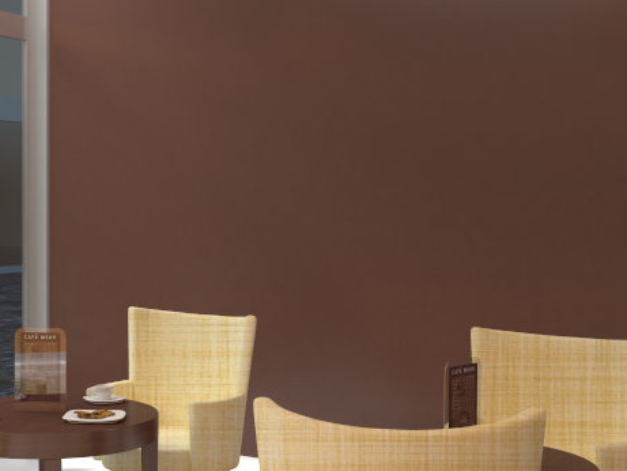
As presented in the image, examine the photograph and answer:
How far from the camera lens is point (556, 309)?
19.0ft

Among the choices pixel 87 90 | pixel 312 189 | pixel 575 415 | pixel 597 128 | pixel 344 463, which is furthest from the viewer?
pixel 87 90

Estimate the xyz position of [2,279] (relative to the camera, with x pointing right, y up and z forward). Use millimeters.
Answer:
(-1858, -265, 7067)

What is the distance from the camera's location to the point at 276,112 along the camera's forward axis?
6.58 meters

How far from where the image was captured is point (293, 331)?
6.56 m

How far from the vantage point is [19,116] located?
23.6 ft

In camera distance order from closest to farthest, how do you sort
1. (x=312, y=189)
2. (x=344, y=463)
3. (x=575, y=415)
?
(x=344, y=463) → (x=575, y=415) → (x=312, y=189)

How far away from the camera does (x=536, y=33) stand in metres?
5.81

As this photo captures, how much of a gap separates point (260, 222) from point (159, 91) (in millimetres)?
1009

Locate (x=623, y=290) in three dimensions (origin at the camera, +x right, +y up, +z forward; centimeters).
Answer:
(138, -25, 558)

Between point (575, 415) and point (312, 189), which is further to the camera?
point (312, 189)

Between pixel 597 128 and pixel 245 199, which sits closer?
pixel 597 128

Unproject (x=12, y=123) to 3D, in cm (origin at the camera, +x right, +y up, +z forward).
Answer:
(-181, 68, 713)

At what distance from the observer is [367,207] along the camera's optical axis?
6.32 metres

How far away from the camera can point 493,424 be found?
9.63 ft

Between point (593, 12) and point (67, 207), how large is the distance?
3316 millimetres

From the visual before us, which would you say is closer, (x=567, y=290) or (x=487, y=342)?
(x=487, y=342)

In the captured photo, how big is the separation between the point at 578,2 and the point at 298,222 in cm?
185

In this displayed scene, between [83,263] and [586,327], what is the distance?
305 cm

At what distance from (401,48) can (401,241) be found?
3.22ft

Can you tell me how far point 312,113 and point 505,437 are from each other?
12.3 feet

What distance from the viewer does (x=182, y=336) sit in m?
5.70

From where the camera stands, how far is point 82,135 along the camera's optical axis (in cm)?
720
